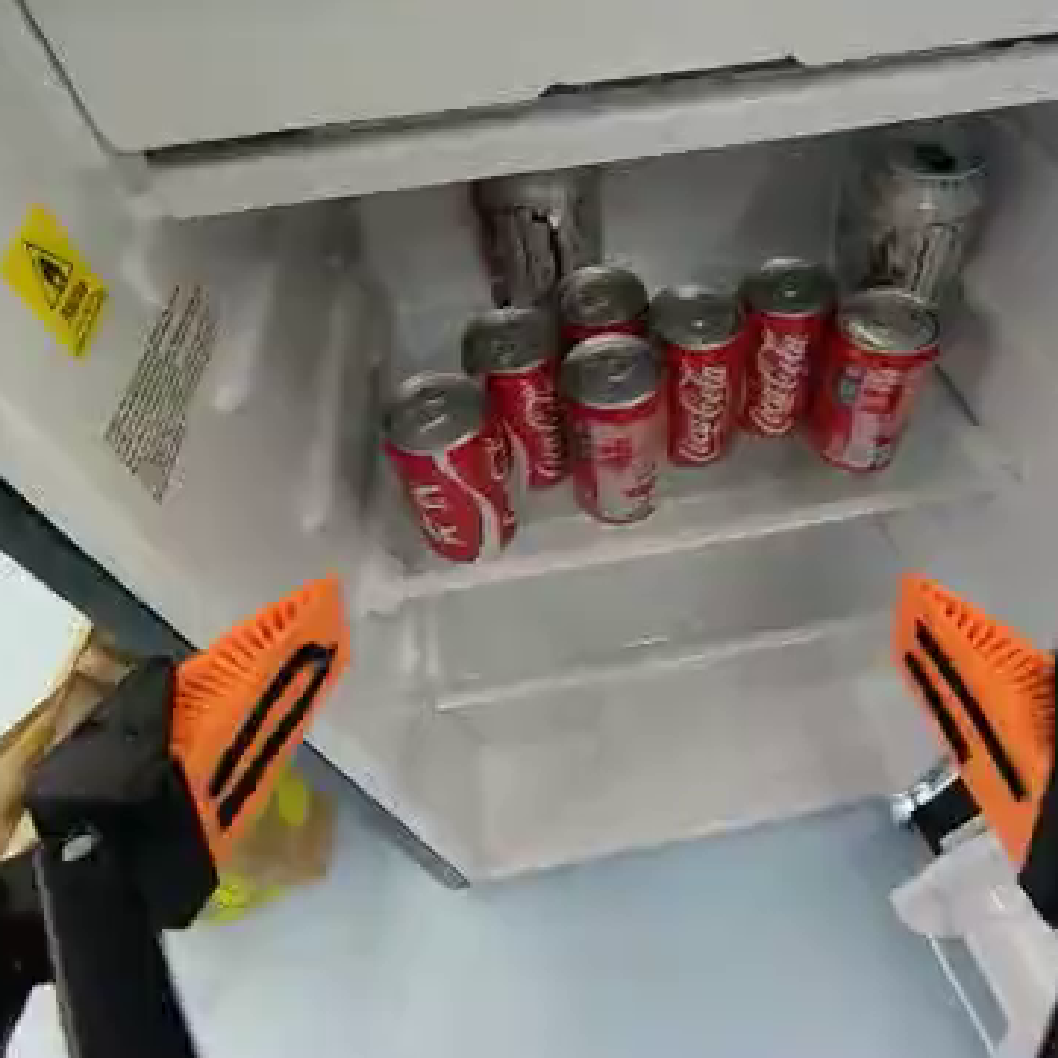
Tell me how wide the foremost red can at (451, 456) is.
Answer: Around 5.3 cm.
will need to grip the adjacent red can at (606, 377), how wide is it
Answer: Around 4.7 cm.
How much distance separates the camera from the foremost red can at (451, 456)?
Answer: Around 33.6 cm.
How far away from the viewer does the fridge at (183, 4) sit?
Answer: Around 17.3 cm.
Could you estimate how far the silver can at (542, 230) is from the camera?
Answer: Around 42.1 cm.
